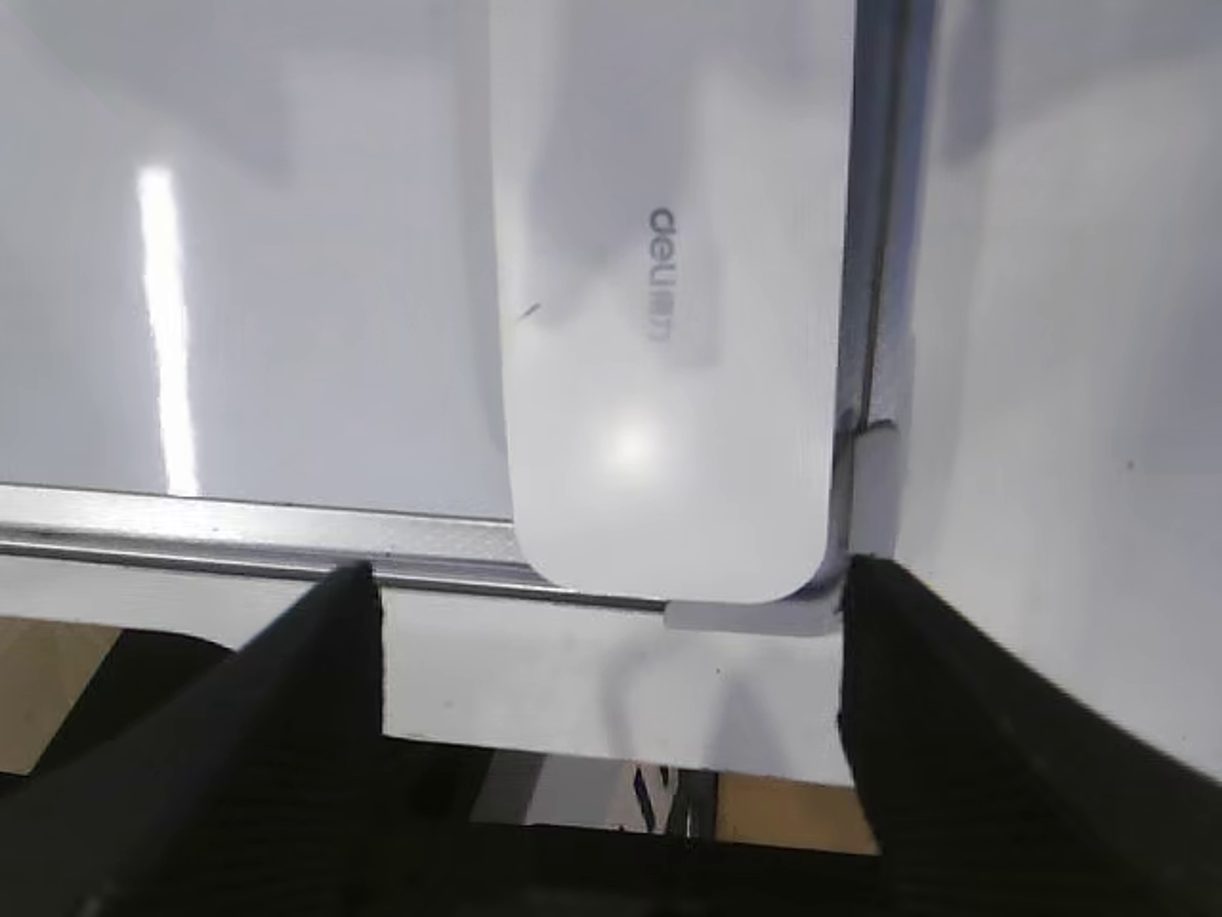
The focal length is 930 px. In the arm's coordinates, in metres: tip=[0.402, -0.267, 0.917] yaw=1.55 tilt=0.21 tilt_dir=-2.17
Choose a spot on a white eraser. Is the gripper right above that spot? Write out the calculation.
White eraser: at (669, 287)
Spot straight below the gripper: (653, 464)
Offset right in the picture ≈ 0.002 m
Offset up in the picture ≈ 0.034 m
Picture right, in the arm's axes = (cos(yaw), sin(yaw)) = (cos(1.55), sin(1.55)) = (0.021, 1.000)
Picture up, in the arm's axes = (-sin(yaw), cos(yaw)) = (-1.000, 0.021)
Move = offset right × picture right + offset up × picture up = 0.002 × (0.021, 1.000) + 0.034 × (-1.000, 0.021) = (-0.034, 0.003) m
Target = tip + move = (0.402, -0.267) + (-0.034, 0.003) = (0.368, -0.264) m
Distance to move = √((-0.034)² + 0.003²) = 0.034 m
Lined up (within 0.02 m)? 0.034 ≥ 0.02, so no
